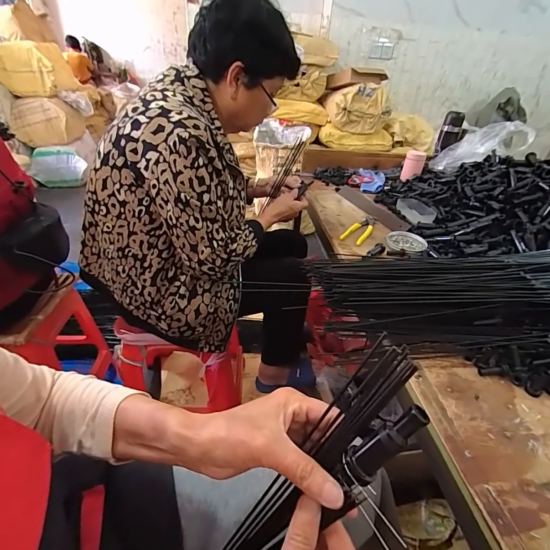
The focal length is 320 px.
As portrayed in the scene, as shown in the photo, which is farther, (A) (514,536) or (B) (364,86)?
(B) (364,86)

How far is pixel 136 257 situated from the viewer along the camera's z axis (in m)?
0.719

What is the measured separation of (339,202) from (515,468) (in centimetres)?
75.6

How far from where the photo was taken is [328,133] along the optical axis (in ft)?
6.786

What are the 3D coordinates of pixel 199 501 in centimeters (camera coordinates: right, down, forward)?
(-8.9, 26.5, 37.7)

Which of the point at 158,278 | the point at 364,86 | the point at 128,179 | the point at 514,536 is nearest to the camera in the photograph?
the point at 514,536

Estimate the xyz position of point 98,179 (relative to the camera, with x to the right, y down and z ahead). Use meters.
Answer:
(-0.368, -0.199, 0.672)

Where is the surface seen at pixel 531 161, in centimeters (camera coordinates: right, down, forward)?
(66.9, -29.6, 83.8)

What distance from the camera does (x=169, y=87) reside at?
0.630 meters

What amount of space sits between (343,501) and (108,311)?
4.737 feet

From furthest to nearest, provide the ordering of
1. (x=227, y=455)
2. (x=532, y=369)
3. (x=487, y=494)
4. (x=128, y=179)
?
(x=128, y=179), (x=532, y=369), (x=487, y=494), (x=227, y=455)

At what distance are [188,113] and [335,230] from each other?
41.9 centimetres

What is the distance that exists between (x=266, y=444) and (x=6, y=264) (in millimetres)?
812

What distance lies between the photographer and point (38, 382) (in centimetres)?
33.1

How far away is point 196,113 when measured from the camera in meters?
0.617

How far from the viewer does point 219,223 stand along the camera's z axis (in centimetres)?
67.2

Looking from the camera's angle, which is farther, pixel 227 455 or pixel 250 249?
pixel 250 249

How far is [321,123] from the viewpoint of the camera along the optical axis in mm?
2086

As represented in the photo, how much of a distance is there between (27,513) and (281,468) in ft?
0.567

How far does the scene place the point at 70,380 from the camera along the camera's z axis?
1.194ft

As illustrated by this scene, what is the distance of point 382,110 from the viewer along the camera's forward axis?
1.913 metres

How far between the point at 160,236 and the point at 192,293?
15.4 cm

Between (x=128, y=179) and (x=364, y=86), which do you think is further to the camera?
(x=364, y=86)
